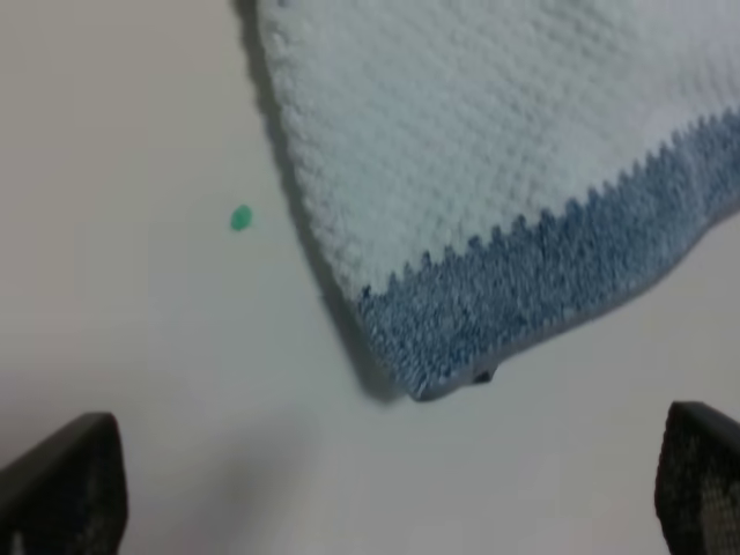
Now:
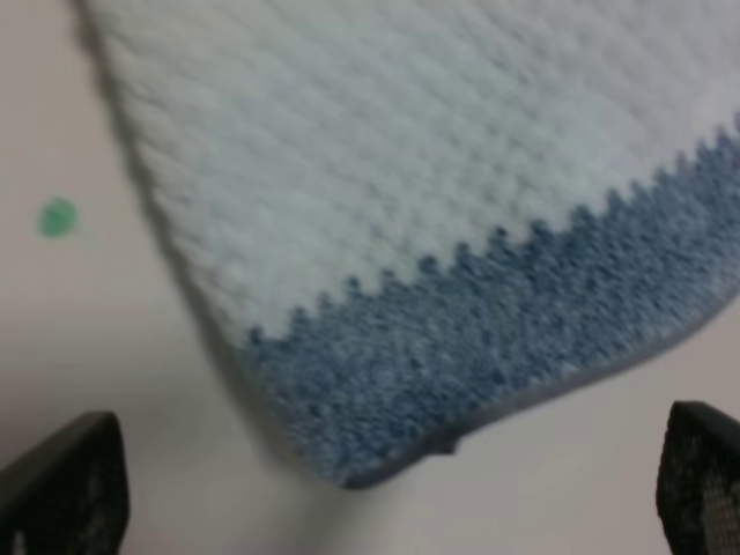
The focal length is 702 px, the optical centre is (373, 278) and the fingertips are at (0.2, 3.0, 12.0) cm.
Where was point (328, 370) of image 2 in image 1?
[409, 316]
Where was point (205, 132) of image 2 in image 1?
[339, 160]
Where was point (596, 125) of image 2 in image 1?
[578, 145]
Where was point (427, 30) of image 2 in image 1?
[467, 89]
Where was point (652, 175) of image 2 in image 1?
[617, 176]
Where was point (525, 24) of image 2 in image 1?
[529, 82]
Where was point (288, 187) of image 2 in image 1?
[386, 193]
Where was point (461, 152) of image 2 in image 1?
[492, 166]
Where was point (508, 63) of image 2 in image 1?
[519, 107]
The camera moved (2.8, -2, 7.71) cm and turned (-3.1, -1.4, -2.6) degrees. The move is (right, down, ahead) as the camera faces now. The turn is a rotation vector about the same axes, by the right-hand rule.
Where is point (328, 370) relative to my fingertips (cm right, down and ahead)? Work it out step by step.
In image 1: (409, 316)
Lens distortion: small
Corrected for the turn = (409, 316) rotated by (3.1, 1.4, 2.6) degrees = (425, 280)
Parallax in x = 425 - 328 = 97 px
Pixels from centre = 425 - 373 = 52 px
Depth = (focal length * move right - pixels from centre * move ahead) / parallax = (702 * 2.8 - 52 * 7.71) / 97 = (1965.6 - 400.92) / 97 = 1564.68 / 97 = 16.1 cm
Right of the camera = (x - centre x) * depth / focal length = (328 - 373) * 16.1 / 702 = -1.0 cm
Down from the camera = (y - centre y) * depth / focal length = (370 - 278) * 16.1 / 702 = 2.1 cm
Offset = (right, down, depth) - fingertips = (-1.0, 2.1, 16.1) - (0.2, 3.0, 12.0) = (-1.2, -0.9, 4.1) cm
Between the fingers? no
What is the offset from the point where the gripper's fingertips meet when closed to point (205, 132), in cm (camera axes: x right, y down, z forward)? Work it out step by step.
In image 1: (339, 160)
Lens distortion: small
Corrected for the turn = (339, 160) rotated by (3.1, 1.4, 2.6) degrees = (362, 120)
Parallax in x = 362 - 205 = 157 px
Pixels from centre = 362 - 373 = -11 px
Depth = (focal length * move right - pixels from centre * move ahead) / parallax = (702 * 2.8 - (-11) * 7.71) / 157 = (1965.6 - (-84.81)) / 157 = 2050.41 / 157 = 13.1 cm
Right of the camera = (x - centre x) * depth / focal length = (205 - 373) * 13.1 / 702 = -3.1 cm
Down from the camera = (y - centre y) * depth / focal length = (132 - 278) * 13.1 / 702 = -2.7 cm
Offset = (right, down, depth) - fingertips = (-3.1, -2.7, 13.1) - (0.2, 3.0, 12.0) = (-3.3, -5.7, 1.1) cm
Between the fingers? no
